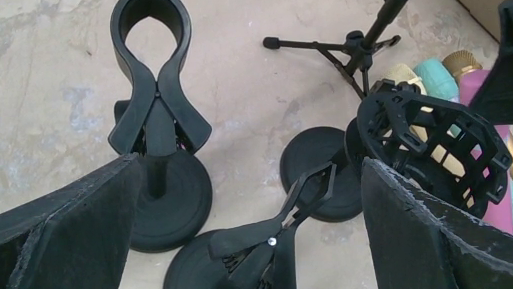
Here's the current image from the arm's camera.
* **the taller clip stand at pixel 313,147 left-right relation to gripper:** Right.
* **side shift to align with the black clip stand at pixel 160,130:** Left by 5.2 cm.
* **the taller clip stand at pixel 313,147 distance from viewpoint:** 48.4 cm.
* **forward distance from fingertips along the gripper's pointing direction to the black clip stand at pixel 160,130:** 5.7 cm.
